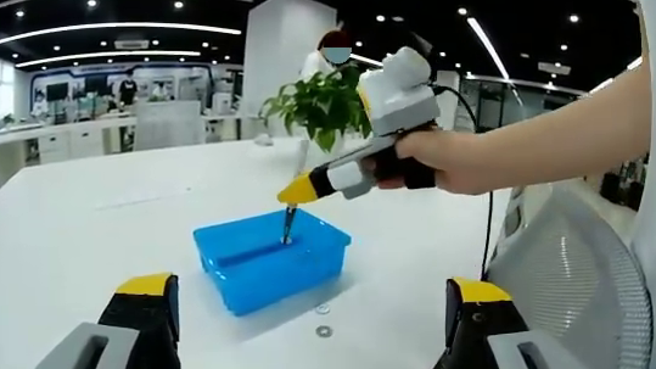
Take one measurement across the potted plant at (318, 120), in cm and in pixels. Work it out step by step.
True span ≈ 24.2 cm
Edges: (304, 81), (330, 152)
Span in the image = √((330 − 304)² + (152 − 81)²) = 76 px
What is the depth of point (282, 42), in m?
2.970
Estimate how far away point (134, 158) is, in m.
0.800
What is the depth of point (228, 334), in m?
0.198
